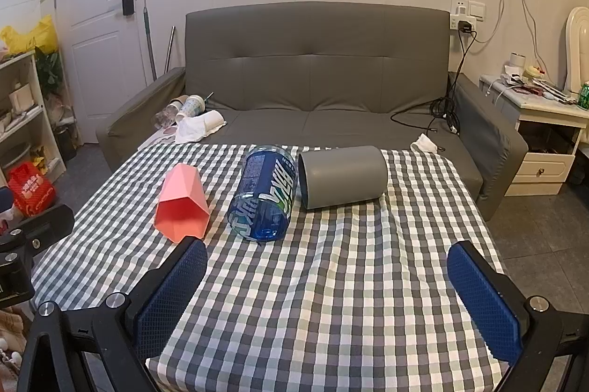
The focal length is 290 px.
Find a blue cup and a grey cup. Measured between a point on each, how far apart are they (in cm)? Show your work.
Blue cup: pixel (264, 199), depth ≈ 27.6 cm
Grey cup: pixel (342, 175), depth ≈ 33.5 cm
Difference across the image ≈ 8.0 cm
Depth difference = 33.5 − 27.6 = 5.9 cm
Distance = √(difference across the image² + depth difference²) = √(8.0² + 5.9²) = 9.9 cm
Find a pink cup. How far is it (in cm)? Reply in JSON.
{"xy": [182, 202], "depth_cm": 28.0}
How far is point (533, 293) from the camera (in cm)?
71.1
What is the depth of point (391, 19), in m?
1.04
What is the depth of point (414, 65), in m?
1.10
